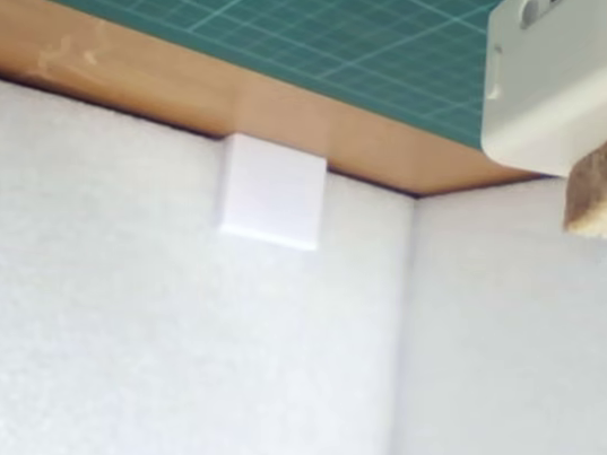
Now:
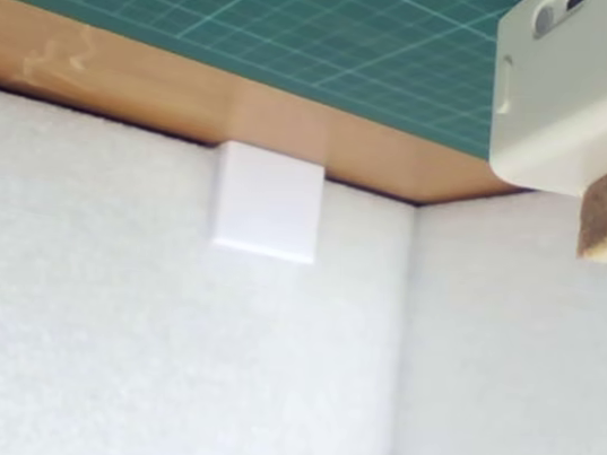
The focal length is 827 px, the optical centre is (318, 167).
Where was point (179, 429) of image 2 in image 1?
[187, 407]
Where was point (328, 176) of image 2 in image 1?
[330, 168]
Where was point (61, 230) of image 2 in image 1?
[75, 217]
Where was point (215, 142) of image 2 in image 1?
[222, 135]
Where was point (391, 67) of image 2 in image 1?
[389, 58]
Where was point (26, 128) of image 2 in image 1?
[42, 119]
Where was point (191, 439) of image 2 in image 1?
[199, 417]
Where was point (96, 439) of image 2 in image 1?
[109, 415]
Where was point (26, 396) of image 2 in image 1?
[43, 374]
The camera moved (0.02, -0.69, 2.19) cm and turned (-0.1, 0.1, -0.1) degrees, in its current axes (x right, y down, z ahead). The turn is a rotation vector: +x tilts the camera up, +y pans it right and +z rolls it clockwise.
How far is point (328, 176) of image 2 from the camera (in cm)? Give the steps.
Match in image 1: (330, 168)
Lens distortion: small
With the camera's turn undone = (330, 168) rotated by (0.1, -0.1, 0.1) degrees = (329, 167)
Parallax in y = 167 − 176 = -9 px, too small to triangulate
Depth by eye ≈ 55.6 cm
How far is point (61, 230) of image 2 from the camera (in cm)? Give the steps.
Match in image 1: (75, 217)
Lens distortion: small
With the camera's turn undone = (75, 217) rotated by (0.1, -0.1, 0.1) degrees = (73, 215)
Parallax in y = 215 − 230 = -15 px
Pixels from centre = 215 − 167 = 48 px
Depth = (focal length × move down − pixels from centre × move ahead) / parallax = (827 × (-0.69) − 48 × 2.19) / (-15) = (-570.63 − 105.12) / (-15) = -675.75 / (-15) = 45.0 cm
